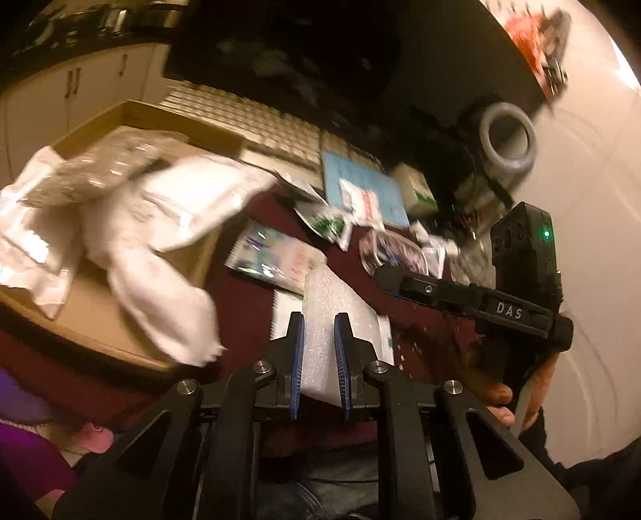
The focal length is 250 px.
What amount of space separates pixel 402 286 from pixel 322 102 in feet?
1.262

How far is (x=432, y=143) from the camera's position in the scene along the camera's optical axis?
451mm

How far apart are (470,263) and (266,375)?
18.14 inches

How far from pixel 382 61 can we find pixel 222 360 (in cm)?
48.7

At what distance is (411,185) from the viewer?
16.90 inches

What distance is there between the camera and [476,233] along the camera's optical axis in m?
0.460

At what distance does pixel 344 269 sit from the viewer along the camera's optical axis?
27.1 cm

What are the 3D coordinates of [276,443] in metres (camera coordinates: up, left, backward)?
(-0.114, 0.026, -0.123)

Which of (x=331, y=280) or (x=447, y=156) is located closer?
(x=331, y=280)

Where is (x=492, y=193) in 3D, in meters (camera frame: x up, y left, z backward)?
(0.159, -0.400, -0.447)

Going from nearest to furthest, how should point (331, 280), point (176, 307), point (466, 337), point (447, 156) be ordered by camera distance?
point (176, 307), point (331, 280), point (466, 337), point (447, 156)

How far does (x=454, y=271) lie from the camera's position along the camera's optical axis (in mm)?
420

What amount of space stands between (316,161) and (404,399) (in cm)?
36.5

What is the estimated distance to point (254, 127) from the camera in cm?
33.4

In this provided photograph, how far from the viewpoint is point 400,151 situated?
475 millimetres

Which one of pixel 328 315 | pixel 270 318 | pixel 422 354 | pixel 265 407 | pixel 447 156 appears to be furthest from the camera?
pixel 447 156

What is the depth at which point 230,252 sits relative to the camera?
20.6 cm

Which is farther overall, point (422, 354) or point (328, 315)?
point (422, 354)

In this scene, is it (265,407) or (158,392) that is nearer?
(265,407)

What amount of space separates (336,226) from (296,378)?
0.730ft

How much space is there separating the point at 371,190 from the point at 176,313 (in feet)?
1.205

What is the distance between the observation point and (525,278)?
13.6 cm

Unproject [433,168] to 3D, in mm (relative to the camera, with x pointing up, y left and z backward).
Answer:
(211, -260, -483)
